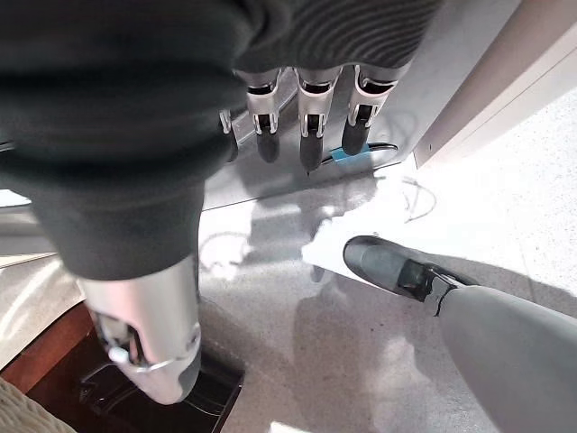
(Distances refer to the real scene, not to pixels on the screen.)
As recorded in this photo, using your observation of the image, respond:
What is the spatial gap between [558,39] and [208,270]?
0.515m

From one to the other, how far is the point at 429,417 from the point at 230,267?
16.05 inches

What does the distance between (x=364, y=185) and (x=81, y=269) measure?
1.574 feet

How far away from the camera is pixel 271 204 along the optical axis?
1.726 feet

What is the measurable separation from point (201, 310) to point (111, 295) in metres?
0.499

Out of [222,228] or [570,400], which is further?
[222,228]

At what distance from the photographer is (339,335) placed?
48.4 centimetres

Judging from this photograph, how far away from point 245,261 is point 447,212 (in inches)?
13.70

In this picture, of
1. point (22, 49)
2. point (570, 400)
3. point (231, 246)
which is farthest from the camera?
point (231, 246)

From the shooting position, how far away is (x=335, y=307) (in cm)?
48.8

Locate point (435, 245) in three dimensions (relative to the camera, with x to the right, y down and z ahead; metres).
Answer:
(0.257, 0.024, 0.456)

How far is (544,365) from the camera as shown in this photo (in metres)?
0.153

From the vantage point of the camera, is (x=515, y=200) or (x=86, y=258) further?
(x=515, y=200)

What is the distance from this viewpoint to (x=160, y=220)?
0.061m

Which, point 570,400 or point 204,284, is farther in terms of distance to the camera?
point 204,284

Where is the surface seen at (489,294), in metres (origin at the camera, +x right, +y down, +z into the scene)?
(0.183, 0.054, 0.243)

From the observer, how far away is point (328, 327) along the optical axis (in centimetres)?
48.8

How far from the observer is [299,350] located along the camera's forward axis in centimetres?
49.4

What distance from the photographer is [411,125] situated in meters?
0.299

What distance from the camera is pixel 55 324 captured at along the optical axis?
0.435 m

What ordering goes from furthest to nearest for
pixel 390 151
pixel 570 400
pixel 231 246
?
1. pixel 231 246
2. pixel 390 151
3. pixel 570 400

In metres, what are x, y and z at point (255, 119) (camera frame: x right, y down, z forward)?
(-0.010, -0.057, 0.145)

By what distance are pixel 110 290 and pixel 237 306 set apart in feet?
1.551
